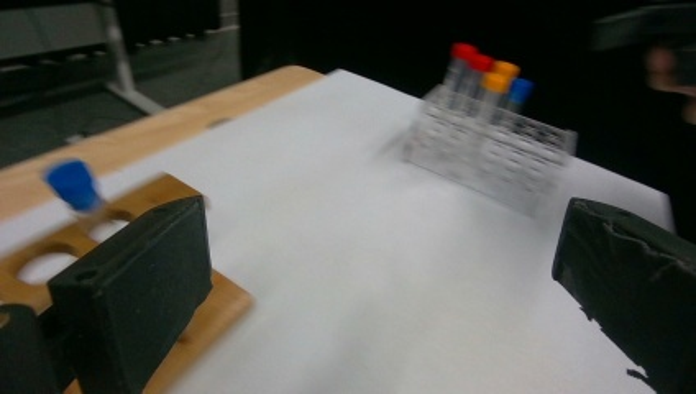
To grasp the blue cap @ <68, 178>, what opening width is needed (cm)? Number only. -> 1.5
